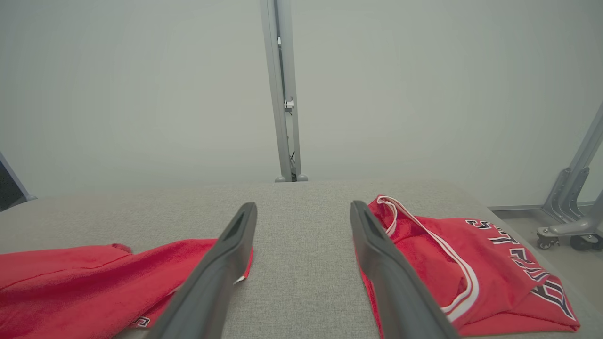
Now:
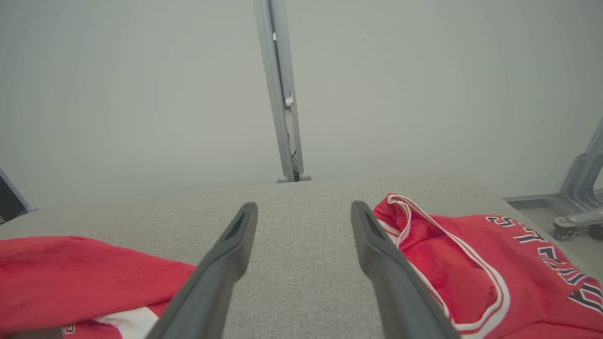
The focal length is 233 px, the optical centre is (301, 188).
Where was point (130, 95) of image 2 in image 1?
[137, 91]
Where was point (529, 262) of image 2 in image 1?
[499, 260]
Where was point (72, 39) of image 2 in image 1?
[83, 34]
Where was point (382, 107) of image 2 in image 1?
[379, 115]
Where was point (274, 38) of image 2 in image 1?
[278, 42]
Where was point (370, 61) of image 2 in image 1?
[368, 71]
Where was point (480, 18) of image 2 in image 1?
[474, 35]
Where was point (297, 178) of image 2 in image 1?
[294, 178]
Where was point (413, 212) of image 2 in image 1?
[399, 212]
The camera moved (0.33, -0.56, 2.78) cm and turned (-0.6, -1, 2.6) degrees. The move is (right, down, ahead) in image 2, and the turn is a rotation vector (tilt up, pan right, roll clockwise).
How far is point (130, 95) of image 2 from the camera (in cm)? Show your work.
Same point in image 1: (137, 91)
Lens distortion: small
Without the rotation = (137, 91) rotated by (0.6, 1, -2.6) degrees = (138, 97)
Disparity in x = 138 − 130 = 8 px, too small to triangulate
Depth by eye ≈ 65.6 cm
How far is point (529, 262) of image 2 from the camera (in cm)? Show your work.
Same point in image 1: (499, 260)
Lens distortion: too large to triangulate
Depth by eye ≈ 21.2 cm
